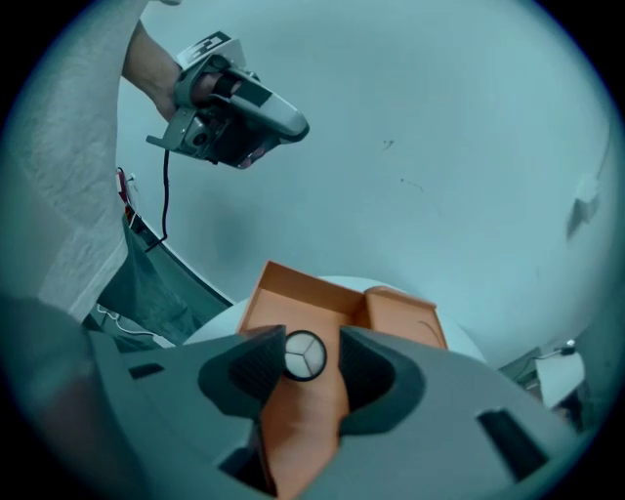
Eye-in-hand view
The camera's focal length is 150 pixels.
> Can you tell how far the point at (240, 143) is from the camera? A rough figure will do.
142 mm
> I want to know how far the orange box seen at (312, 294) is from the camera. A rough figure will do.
171 mm
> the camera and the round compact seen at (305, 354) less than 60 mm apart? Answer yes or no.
no
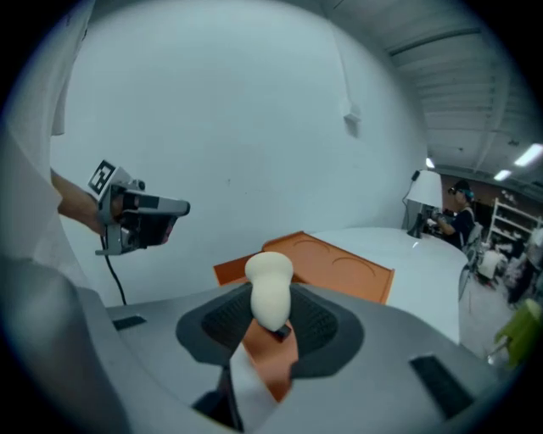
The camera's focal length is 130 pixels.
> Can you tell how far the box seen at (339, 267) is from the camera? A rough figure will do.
222 mm
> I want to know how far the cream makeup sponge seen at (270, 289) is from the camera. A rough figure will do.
102 mm
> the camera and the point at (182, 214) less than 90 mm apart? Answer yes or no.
no
